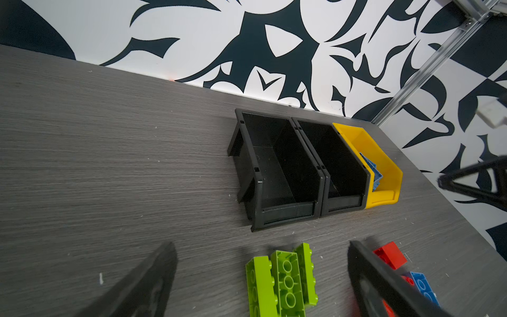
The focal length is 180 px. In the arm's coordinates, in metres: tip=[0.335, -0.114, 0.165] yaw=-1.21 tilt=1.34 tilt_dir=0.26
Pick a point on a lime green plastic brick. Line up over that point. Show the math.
Lime green plastic brick: pixel (284, 271)
Going straight down, the gripper lands at: (207, 309)
Gap right in the image ≈ 0.083 m
Gap up in the image ≈ 0.035 m
Image right, in the arm's axes = (cos(yaw), sin(yaw)) = (cos(-1.21), sin(-1.21)) = (0.353, -0.936)
Image up, in the arm's axes = (-sin(yaw), cos(yaw)) = (0.936, 0.353)
Move = gap right · image right + gap up · image up = 0.083 · (0.353, -0.936) + 0.035 · (0.936, 0.353) = (0.062, -0.065) m
New position = tip + move = (0.335, -0.114) + (0.062, -0.065) = (0.397, -0.179) m
Length of the move = √(0.062² + (-0.065)²) = 0.090 m
Lined up before moving (within 0.02 m)? 0.090 ≥ 0.02, so no
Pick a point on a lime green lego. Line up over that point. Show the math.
Lime green lego: pixel (263, 299)
Going straight down, the gripper lands at: (207, 309)
Gap right in the image ≈ 0.051 m
Gap up in the image ≈ 0.005 m
Image right, in the arm's axes = (cos(yaw), sin(yaw)) = (cos(-1.21), sin(-1.21)) = (0.353, -0.936)
Image up, in the arm's axes = (-sin(yaw), cos(yaw)) = (0.936, 0.353)
Move = gap right · image right + gap up · image up = 0.051 · (0.353, -0.936) + 0.005 · (0.936, 0.353) = (0.023, -0.046) m
New position = tip + move = (0.335, -0.114) + (0.023, -0.046) = (0.358, -0.160) m
Length of the move = √(0.023² + (-0.046)²) = 0.051 m
Lined up before moving (within 0.02 m)? 0.051 ≥ 0.02, so no
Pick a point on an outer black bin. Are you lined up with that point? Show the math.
Outer black bin: pixel (280, 175)
Going straight down, the gripper lands at: (207, 309)
Gap right in the image ≈ 0.104 m
Gap up in the image ≈ 0.201 m
Image right, in the arm's axes = (cos(yaw), sin(yaw)) = (cos(-1.21), sin(-1.21)) = (0.353, -0.936)
Image up, in the arm's axes = (-sin(yaw), cos(yaw)) = (0.936, 0.353)
Move = gap right · image right + gap up · image up = 0.104 · (0.353, -0.936) + 0.201 · (0.936, 0.353) = (0.225, -0.026) m
New position = tip + move = (0.335, -0.114) + (0.225, -0.026) = (0.560, -0.140) m
Length of the move = √(0.225² + (-0.026)²) = 0.226 m
Lined up (within 0.02 m)? 0.226 ≥ 0.02, so no
